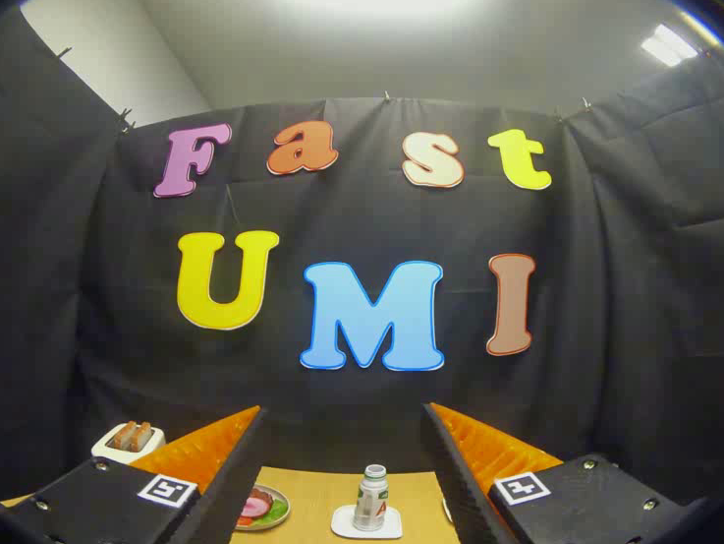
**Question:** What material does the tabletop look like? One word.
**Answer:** Wood

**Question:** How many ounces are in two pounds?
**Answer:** 32 ounces

**Question:** Compute the depth of the surface at <319, 319> in camera coordinates. Measure in millimetres. Digits only.
**Answer:** 781

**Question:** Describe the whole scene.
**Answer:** Colorful letters spelling "Fast UMI" hang on a black curtain. Below them, a table holds a white toaster with bread, a plate of food and a small bottle on a white dish. Two orange gripper fingers with black-and-white markers reach in from the sides.

**Question:** Camera distance of the surface at <535, 160>? Measure in millimetres. Digits only.
**Answer:** 842

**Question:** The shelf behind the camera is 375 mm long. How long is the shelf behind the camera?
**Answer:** 375 mm

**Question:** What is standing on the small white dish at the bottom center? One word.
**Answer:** Bottle

**Question:** Looking at this photo, what's the depth of the white toaster at <128, 442>? Measure in millimetres. Digits only.
**Answer:** 471

